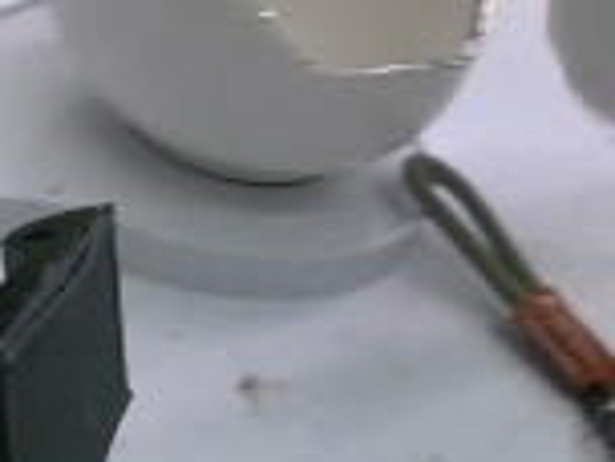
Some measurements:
Depth to pixel x=467, y=46, please. I need it in cm.
=> ~27.1 cm
the depth at pixel x=337, y=58 in cm?
=> ~31.8 cm
I'd like the distance from the camera to pixel x=192, y=212. I need it in cm.
=> ~25.9 cm
depth of pixel x=612, y=249
I need it in cm.
=> ~35.6 cm
20 cm: is pixel x=426, y=46 farther than that from the camera?
=> Yes
What's the difference between how far pixel x=507, y=123 is and how far pixel x=86, y=111 is from the camera in cm?
=> ~13.9 cm
What is the Euclidean distance between pixel x=612, y=249 and pixel x=337, y=58 in cm?
=> ~13.8 cm
